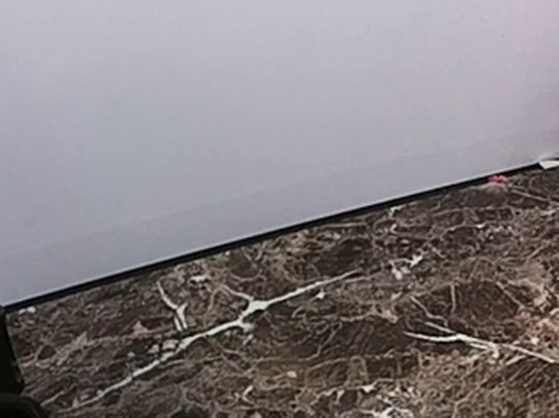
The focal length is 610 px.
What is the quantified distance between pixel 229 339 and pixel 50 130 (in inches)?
9.35

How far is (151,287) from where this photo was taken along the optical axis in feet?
1.826

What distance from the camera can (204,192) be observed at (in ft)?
1.945

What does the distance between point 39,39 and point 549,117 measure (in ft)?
1.953

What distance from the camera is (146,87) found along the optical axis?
51.7cm

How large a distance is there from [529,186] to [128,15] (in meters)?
0.480

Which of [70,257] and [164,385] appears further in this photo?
[70,257]

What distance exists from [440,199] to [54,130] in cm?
40.7

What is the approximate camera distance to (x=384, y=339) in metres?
0.490

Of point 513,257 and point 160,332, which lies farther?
point 513,257

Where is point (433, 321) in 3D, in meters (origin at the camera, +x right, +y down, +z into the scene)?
(0.133, 0.094, 0.505)

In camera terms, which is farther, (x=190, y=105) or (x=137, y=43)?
(x=190, y=105)

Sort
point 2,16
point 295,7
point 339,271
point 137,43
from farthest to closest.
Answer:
point 339,271 → point 295,7 → point 137,43 → point 2,16

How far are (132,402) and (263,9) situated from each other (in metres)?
0.349

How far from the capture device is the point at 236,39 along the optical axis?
0.526 metres

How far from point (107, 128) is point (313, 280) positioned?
230 mm

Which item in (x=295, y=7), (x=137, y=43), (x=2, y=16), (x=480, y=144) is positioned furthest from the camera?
(x=480, y=144)

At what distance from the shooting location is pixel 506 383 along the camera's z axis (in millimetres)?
445

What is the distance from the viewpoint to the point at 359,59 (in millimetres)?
582

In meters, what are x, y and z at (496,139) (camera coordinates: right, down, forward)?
(0.260, -0.089, 0.704)

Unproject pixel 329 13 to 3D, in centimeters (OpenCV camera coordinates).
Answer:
(4.6, -18.2, 54.5)

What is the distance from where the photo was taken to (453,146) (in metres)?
0.685

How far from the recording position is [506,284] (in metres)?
0.541
